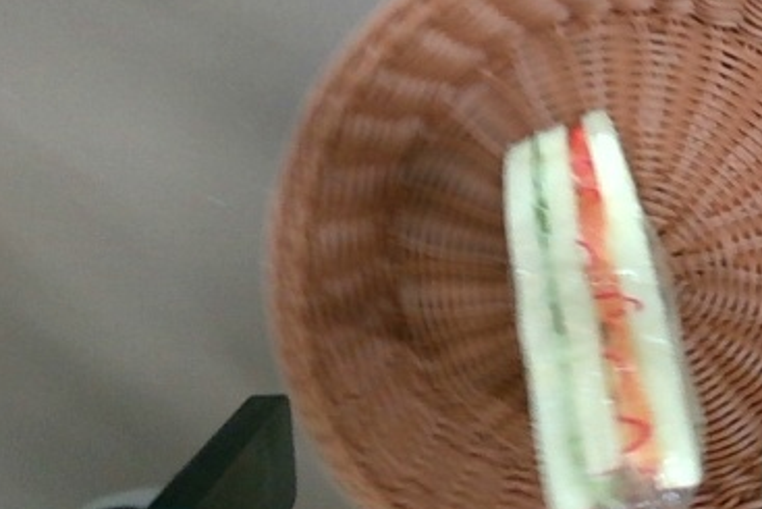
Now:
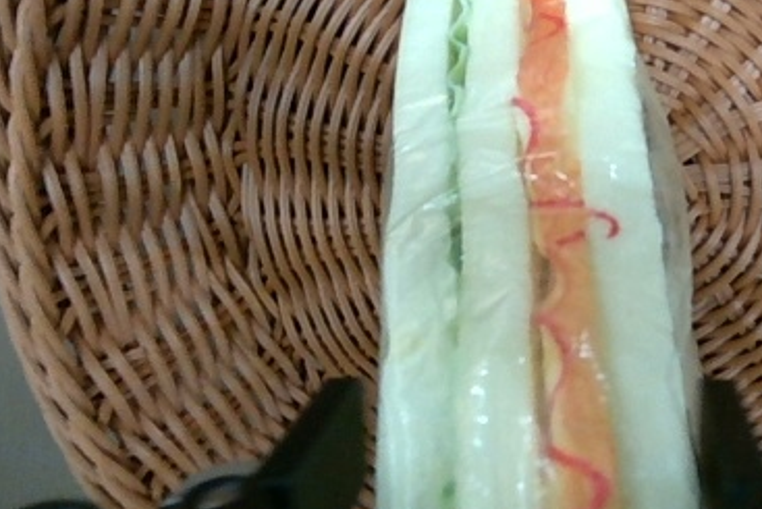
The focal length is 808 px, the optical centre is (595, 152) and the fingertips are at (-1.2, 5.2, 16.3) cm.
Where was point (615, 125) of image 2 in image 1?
[634, 252]
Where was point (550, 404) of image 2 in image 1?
[617, 395]
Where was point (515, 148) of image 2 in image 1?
[583, 269]
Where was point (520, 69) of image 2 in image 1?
[578, 224]
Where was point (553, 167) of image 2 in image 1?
[604, 277]
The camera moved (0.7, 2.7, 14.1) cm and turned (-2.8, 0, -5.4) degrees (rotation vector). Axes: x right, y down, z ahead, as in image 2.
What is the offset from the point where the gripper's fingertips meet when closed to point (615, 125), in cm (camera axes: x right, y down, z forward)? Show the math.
In image 1: (634, 252)
Lens distortion: small
With the camera's turn undone = (634, 252) rotated by (2.8, 0, 5.4) degrees = (626, 215)
Shift in y = 215 - 125 = 90 px
Pixels from centre = 215 - 152 = 63 px
Depth = (focal length * move down - pixels from centre * move ahead) / shift = (808 * 2.7 - 63 * 14.1) / 90 = (2181.6 - 888.3) / 90 = 1293.3 / 90 = 14.4 cm
Right of the camera = (x - centre x) * depth / focal length = (615 - 595) * 14.4 / 808 = 0.4 cm
Down from the camera = (y - centre y) * depth / focal length = (125 - 152) * 14.4 / 808 = -0.5 cm
Offset = (right, down, depth) - fingertips = (0.4, -0.5, 14.4) - (-1.2, 5.2, 16.3) = (1.6, -5.7, -1.9) cm
Between the fingers? no
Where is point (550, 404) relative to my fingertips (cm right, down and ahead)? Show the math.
In image 1: (617, 395)
Lens distortion: too large to triangulate
Estimated depth ≈ 12.4 cm
Right of the camera = (x - centre x) * depth / focal length = (550 - 595) * 12.4 / 808 = -0.7 cm
Down from the camera = (y - centre y) * depth / focal length = (404 - 152) * 12.4 / 808 = 3.9 cm
Offset = (right, down, depth) - fingertips = (-0.7, 3.9, 12.4) - (-1.2, 5.2, 16.3) = (0.5, -1.3, -3.9) cm
Between the fingers? no
